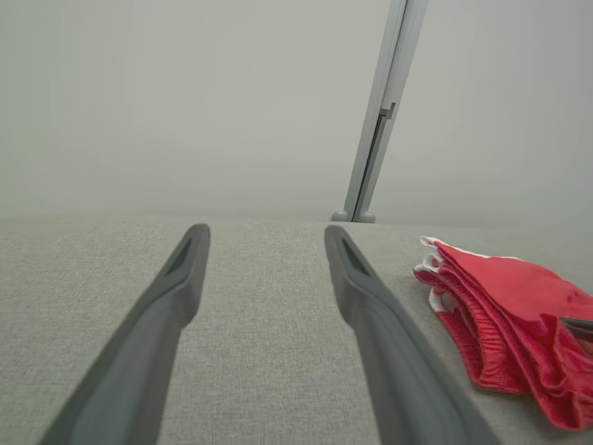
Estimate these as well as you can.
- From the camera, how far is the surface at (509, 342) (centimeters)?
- 21.3 cm
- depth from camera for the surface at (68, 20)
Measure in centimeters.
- 50.6 cm
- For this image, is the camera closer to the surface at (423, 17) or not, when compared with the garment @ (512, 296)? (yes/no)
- no
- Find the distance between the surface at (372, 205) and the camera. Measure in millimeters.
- 790 mm
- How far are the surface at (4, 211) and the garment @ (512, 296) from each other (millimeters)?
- 990 mm
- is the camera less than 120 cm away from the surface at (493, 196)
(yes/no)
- yes
